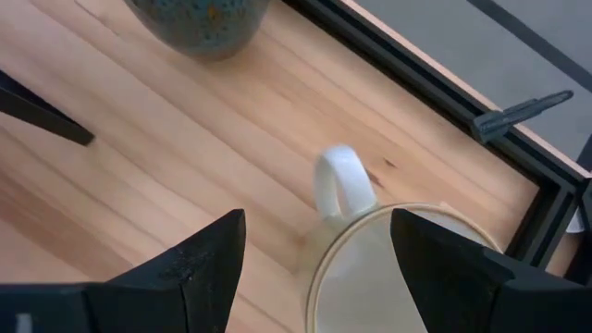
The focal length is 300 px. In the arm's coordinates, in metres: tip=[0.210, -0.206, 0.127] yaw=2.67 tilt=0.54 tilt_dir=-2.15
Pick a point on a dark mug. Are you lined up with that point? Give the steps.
Dark mug: pixel (206, 28)
Going straight down, the gripper lands at: (296, 220)
Offset right in the image ≈ -0.061 m
Offset up in the image ≈ 0.115 m
Image right, in the arm's axes = (cos(yaw), sin(yaw)) = (cos(2.67), sin(2.67)) = (-0.891, 0.454)
Image up, in the arm's axes = (-sin(yaw), cos(yaw)) = (-0.454, -0.891)
Move = offset right · image right + offset up · image up = -0.061 · (-0.891, 0.454) + 0.115 · (-0.454, -0.891) = (0.002, -0.130) m
Goal = tip + move = (0.210, -0.206) + (0.002, -0.130) = (0.212, -0.336) m
Distance to move = √(0.002² + (-0.130)²) = 0.130 m
Lined up (within 0.02 m)? 0.130 ≥ 0.02, so no
